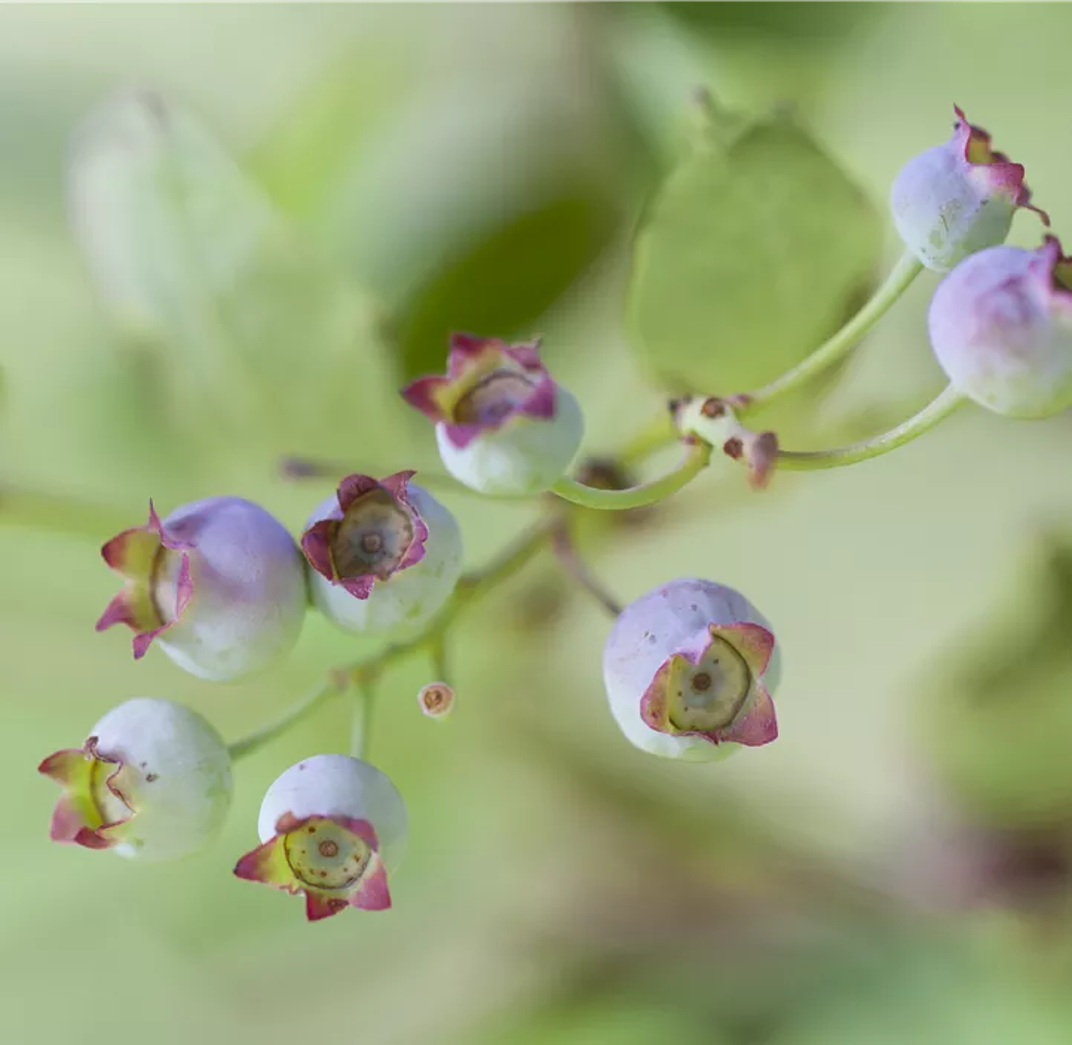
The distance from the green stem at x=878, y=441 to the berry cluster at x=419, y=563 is 25 millimeters.
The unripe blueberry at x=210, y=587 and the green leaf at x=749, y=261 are 51 millimeters apart.
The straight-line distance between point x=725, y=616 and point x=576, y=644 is 69 millimeters.
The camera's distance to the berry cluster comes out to 103 millimeters.
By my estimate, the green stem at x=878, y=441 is 101 millimeters from the camera.
